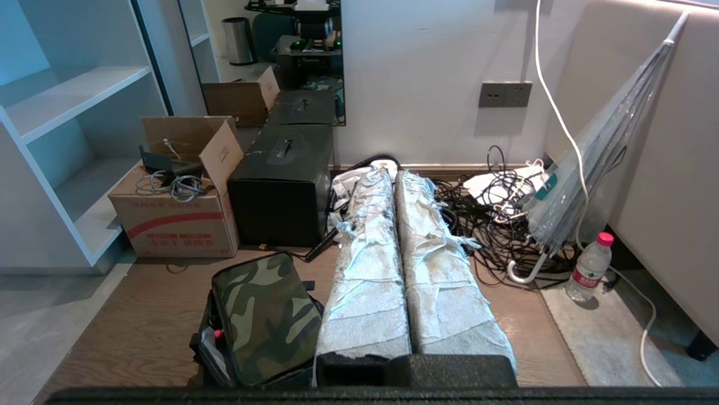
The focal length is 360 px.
Operator: between point x=46, y=25 and point x=181, y=338 which is further from camera
Robot: Point x=46, y=25
Operator: If I'm looking through this camera, how far away is point x=130, y=23?
Robot: 1103 millimeters
Operator: In terms of distance to the camera, which is greater: point x=245, y=296 or point x=49, y=46?
Robot: Point x=49, y=46
Operator: Depth estimate for point x=94, y=199, please.
Robot: 1150 millimeters
Operator: I need the actual distance from point x=245, y=296 to point x=181, y=338, not the on-screen one.
Robot: 260 millimeters
Operator: What's the z-distance of point x=238, y=359 from the camera?
Robot: 674 millimeters
Operator: distance from point x=238, y=359 to point x=46, y=25?
Robot: 1206 millimeters
